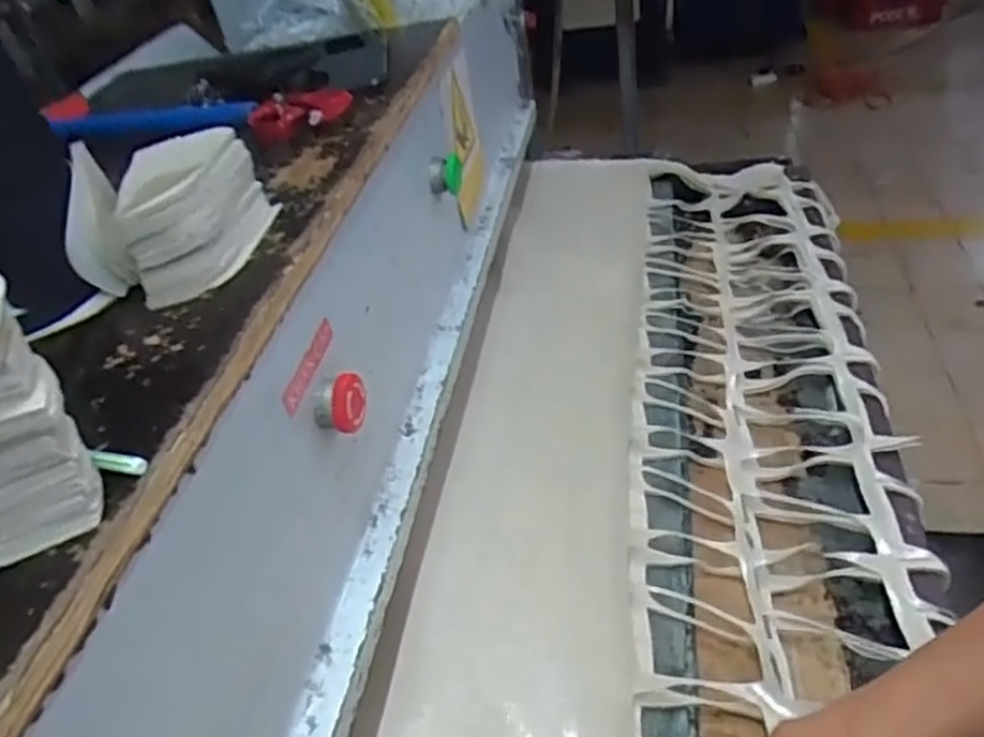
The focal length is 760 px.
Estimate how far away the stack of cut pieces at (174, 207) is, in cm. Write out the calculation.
Edge pixels: (66, 215), (277, 215)
Actual size ~ 12.9 cm
Size in the image = 277 - 66 = 211 px
Depth = focal length * actual size / size in the image = 760 * 12.9 / 211 = 46.5 cm
